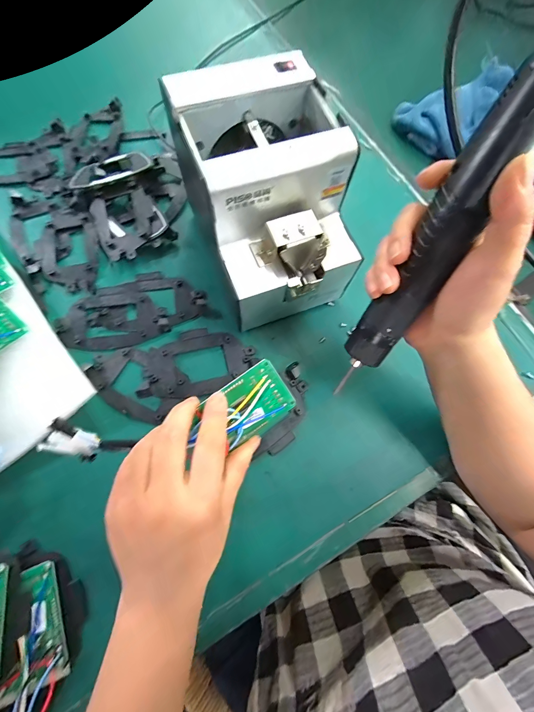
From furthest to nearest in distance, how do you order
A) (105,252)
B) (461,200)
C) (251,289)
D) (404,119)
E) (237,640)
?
(237,640), (404,119), (105,252), (251,289), (461,200)

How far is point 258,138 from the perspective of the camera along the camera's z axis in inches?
9.62

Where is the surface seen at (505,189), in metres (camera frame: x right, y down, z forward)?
(0.124, -0.086, 0.153)

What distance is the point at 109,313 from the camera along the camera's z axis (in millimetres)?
323

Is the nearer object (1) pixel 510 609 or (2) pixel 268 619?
(1) pixel 510 609

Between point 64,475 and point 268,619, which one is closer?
point 64,475

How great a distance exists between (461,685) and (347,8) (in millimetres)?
883

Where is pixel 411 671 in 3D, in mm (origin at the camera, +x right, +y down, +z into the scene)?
(109, 238, 223)

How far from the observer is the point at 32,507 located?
0.264 m

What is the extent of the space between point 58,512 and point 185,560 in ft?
0.602

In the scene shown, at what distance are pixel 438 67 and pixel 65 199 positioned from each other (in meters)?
0.572

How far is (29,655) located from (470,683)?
0.317m

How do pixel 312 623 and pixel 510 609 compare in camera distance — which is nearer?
pixel 510 609

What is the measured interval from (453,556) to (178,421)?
372 mm

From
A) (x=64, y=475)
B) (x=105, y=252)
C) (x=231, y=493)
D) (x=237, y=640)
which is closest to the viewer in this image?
(x=231, y=493)

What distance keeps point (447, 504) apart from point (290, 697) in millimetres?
304

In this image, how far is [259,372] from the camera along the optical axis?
232 mm

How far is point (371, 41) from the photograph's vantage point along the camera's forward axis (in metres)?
0.501

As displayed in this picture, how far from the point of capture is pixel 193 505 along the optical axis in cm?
17.5

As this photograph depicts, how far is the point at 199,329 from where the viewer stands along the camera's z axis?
0.326 meters

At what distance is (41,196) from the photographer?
0.372 meters

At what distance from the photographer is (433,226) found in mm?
187

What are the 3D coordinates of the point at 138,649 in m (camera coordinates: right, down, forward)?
(-0.080, 0.181, 0.182)
